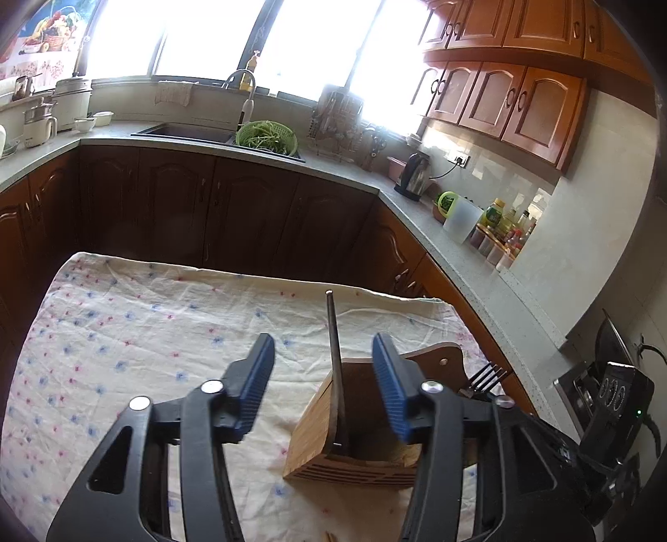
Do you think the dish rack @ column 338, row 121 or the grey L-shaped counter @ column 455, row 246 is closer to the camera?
The nearer one is the grey L-shaped counter.
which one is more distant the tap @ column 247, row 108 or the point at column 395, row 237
It's the tap @ column 247, row 108.
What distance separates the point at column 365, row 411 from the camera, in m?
I'd estimate 0.19 m.
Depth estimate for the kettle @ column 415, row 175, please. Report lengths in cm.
116 cm from the camera.
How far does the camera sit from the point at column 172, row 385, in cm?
It's 24 cm away.
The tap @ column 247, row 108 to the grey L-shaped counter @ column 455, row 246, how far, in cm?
About 120 cm.
